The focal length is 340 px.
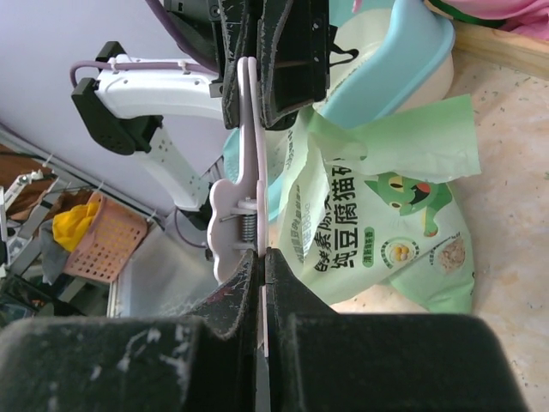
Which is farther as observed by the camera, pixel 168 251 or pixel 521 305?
pixel 168 251

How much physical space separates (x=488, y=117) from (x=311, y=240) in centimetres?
35.6

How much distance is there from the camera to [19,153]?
826 mm

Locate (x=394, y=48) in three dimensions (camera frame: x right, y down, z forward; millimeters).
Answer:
(167, -224, 465)

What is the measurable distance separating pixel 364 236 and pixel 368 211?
0.031m

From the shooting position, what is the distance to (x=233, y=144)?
74.7 centimetres

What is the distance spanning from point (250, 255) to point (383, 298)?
1.266ft

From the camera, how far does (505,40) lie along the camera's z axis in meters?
0.464

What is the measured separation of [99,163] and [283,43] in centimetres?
88.1

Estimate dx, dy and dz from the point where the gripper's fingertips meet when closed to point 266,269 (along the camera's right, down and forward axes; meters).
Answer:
(0.001, 0.001, -0.032)

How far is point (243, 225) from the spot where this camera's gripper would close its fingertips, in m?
0.017

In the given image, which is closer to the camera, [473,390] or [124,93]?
[473,390]

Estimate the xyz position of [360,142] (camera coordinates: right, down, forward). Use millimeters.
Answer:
(95, -72, 369)

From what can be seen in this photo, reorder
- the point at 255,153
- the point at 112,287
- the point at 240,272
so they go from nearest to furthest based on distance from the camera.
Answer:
the point at 240,272 → the point at 255,153 → the point at 112,287

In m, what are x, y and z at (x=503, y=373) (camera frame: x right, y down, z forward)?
(0.022, 0.016, 0.032)

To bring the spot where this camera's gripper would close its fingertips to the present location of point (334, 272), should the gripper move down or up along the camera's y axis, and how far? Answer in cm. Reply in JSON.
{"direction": "down", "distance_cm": 4.4}

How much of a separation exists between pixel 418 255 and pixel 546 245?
0.157m

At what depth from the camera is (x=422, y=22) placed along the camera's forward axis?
0.468 metres

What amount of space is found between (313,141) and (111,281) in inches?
39.22

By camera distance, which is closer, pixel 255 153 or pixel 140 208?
pixel 255 153

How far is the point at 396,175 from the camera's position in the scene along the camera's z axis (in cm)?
38.4

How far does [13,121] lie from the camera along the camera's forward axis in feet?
2.598

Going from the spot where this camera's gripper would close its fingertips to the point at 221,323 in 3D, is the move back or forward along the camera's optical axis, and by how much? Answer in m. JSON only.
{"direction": "back", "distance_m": 0.078}

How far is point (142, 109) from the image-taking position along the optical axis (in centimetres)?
40.6

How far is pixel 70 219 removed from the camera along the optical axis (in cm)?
100.8

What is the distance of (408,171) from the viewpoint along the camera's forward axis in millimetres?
361

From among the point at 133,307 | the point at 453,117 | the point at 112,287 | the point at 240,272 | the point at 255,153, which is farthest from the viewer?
the point at 112,287
